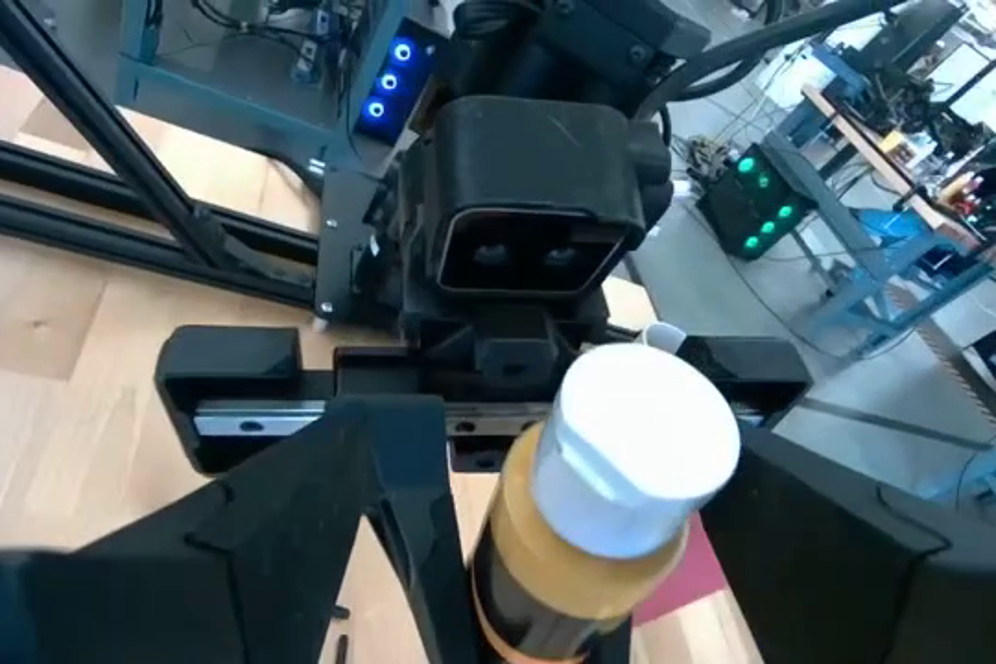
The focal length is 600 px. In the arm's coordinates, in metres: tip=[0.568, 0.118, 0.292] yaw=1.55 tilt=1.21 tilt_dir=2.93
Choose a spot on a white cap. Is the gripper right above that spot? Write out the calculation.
White cap: pixel (639, 452)
Where the gripper would land: (433, 535)
Offset right in the image ≈ -0.001 m
Offset up in the image ≈ -0.021 m (measured in the arm's xy plane; from this camera angle, the point appears above the landing spot)
Image right, in the arm's axes = (cos(yaw), sin(yaw)) = (cos(1.55), sin(1.55)) = (0.021, 1.000)
Image up, in the arm's axes = (-sin(yaw), cos(yaw)) = (-1.000, 0.021)
Move = offset right × image right + offset up × image up = -0.001 × (0.021, 1.000) + (-0.021) × (-1.000, 0.021) = (0.021, -0.001) m
New position = tip + move = (0.568, 0.118) + (0.021, -0.001) = (0.589, 0.117) m
Length of the move = √(0.021² + (-0.001)²) = 0.021 m
Lined up (within 0.02 m)? 0.021 ≥ 0.02, so no
